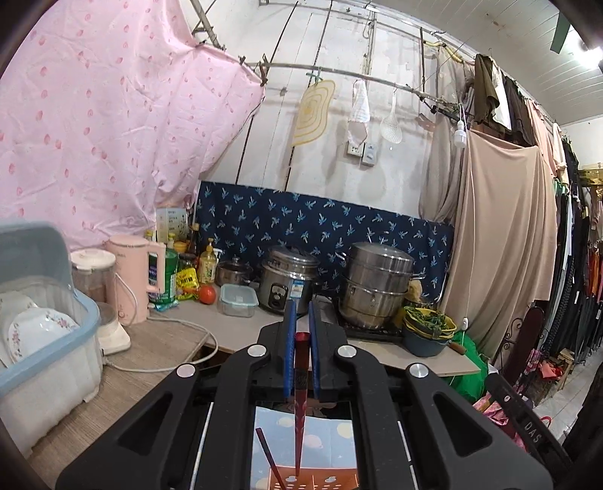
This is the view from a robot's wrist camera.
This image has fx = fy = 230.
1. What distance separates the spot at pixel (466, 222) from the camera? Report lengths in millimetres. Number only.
1024
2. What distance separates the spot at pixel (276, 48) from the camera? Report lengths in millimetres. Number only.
1143
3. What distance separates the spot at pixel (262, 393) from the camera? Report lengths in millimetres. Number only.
62
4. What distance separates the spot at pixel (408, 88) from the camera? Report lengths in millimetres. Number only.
1000
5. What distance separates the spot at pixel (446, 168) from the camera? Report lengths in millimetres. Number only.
1104
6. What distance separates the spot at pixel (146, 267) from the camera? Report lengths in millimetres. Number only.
569
